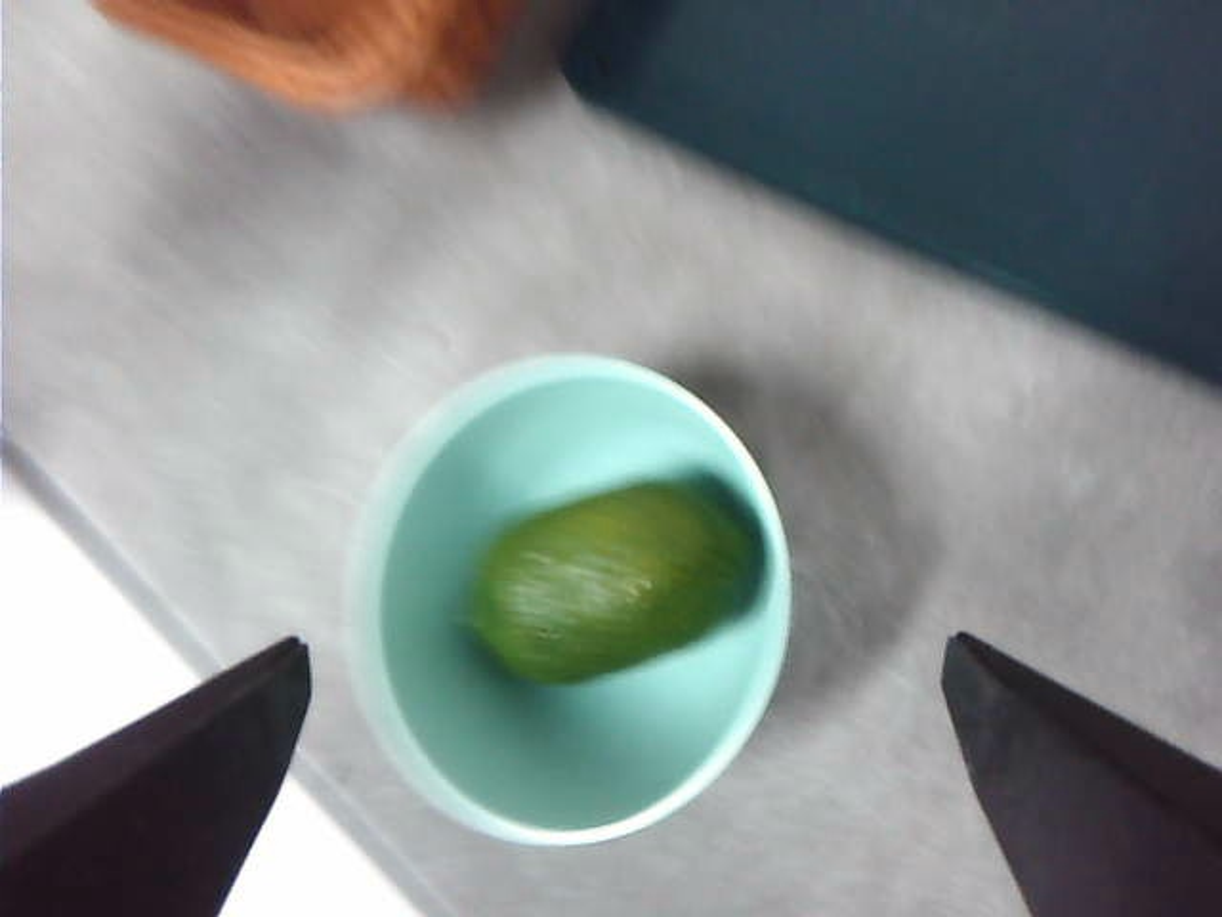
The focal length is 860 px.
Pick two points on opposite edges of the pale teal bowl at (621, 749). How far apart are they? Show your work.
True span ≈ 12.1 cm
Edge pixels: (570, 356), (570, 843)
Apparent span = 843 - 356 = 487 px
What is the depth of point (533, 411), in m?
0.239
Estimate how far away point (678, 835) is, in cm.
25.4
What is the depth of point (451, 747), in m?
0.230
